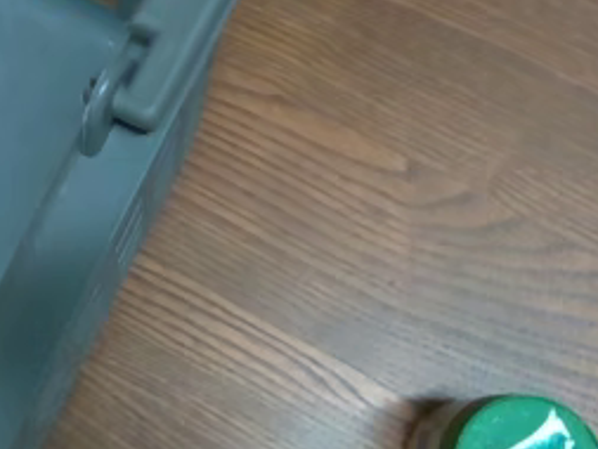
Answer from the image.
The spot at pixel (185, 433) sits 40.1 cm from the camera.
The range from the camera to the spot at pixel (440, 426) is 36.5 cm.
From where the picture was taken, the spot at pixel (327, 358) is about 42.2 cm away.
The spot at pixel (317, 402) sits 41.5 cm from the camera.
